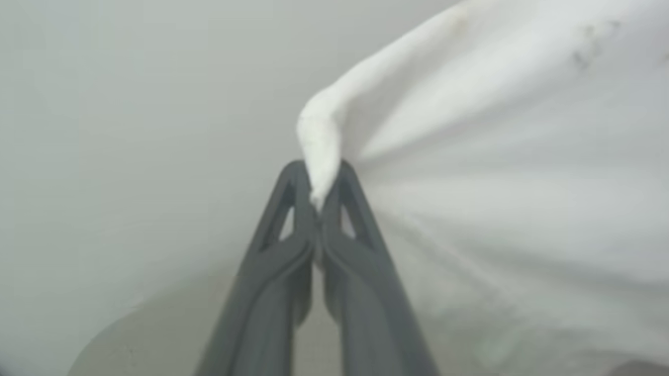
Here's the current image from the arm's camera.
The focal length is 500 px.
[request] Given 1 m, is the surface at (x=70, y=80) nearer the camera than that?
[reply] yes
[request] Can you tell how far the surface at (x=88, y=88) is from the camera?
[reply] 0.580 m
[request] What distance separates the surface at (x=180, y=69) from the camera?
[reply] 0.572 m
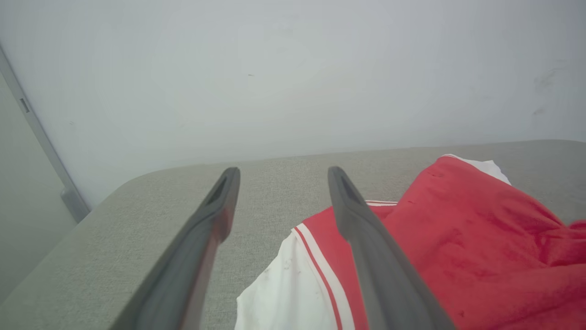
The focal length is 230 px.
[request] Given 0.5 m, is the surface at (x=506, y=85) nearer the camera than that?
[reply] no
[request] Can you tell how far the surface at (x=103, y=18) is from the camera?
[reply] 0.492 m
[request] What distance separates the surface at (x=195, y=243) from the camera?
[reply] 0.066 m
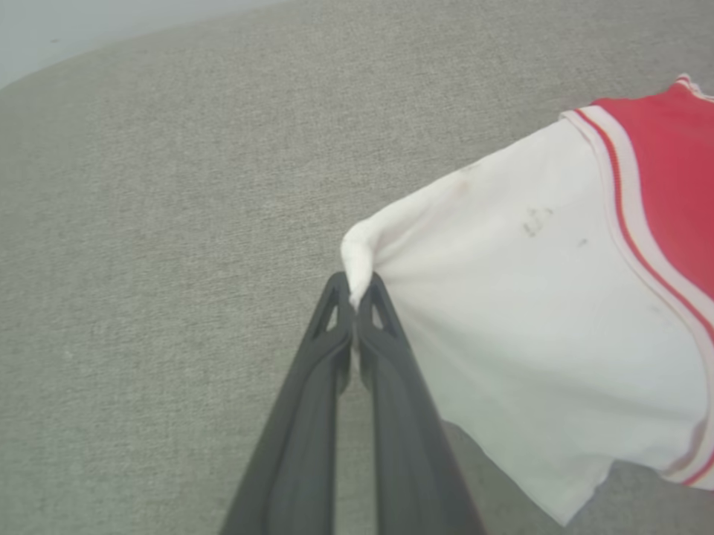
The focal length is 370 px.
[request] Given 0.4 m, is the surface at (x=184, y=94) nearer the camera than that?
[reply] yes
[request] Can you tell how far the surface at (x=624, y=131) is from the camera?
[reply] 0.173 m
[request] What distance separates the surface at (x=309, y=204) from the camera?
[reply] 0.191 m
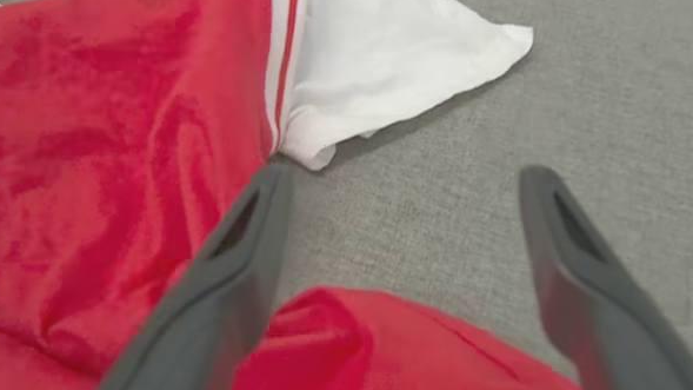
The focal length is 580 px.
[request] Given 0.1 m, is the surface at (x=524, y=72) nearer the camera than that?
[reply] no
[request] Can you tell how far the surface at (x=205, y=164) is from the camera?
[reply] 0.208 m
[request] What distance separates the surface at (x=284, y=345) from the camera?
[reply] 0.175 m
